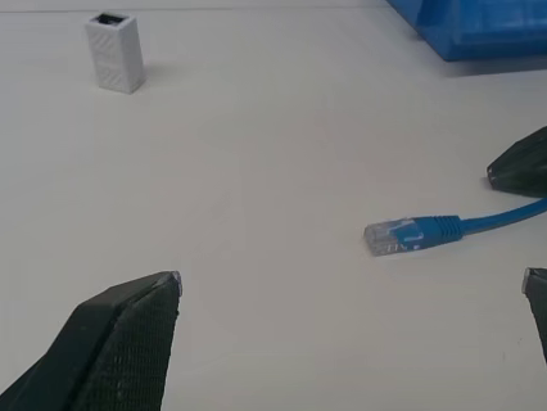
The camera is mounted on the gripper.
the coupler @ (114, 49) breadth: 2 centimeters
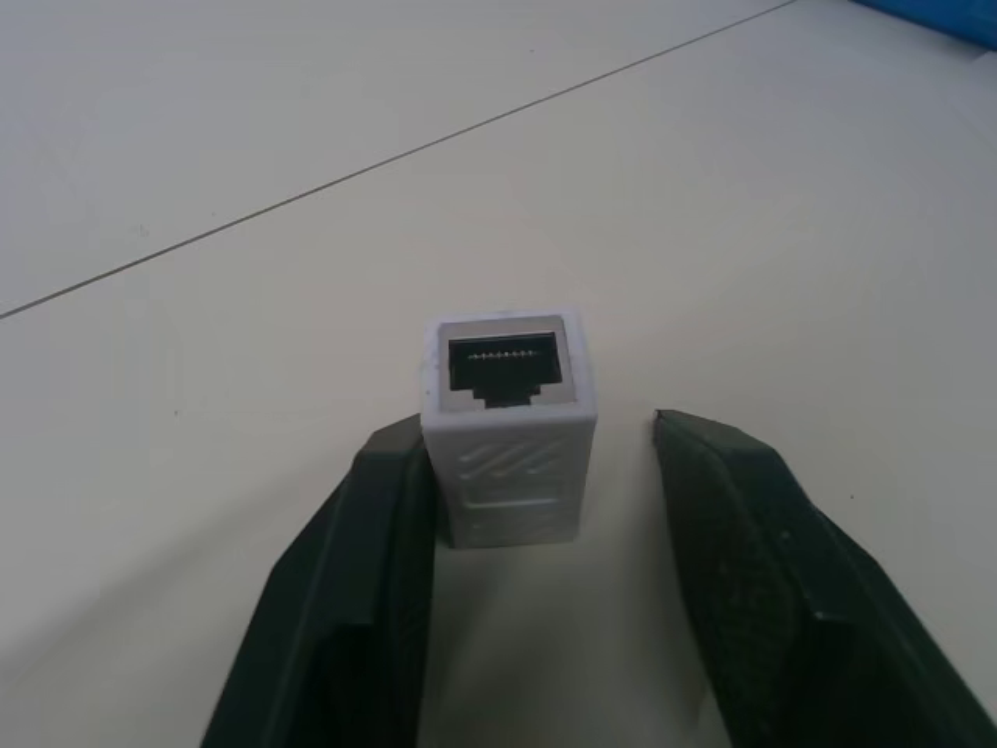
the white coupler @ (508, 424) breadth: 2 centimeters
